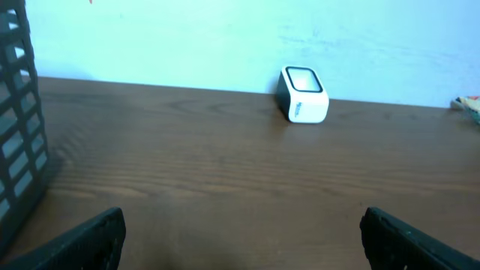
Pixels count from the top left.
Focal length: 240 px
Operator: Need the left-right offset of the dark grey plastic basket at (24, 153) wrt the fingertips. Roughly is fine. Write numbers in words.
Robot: eight inches to the left
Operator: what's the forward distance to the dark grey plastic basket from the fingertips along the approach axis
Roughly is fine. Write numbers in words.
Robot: five inches
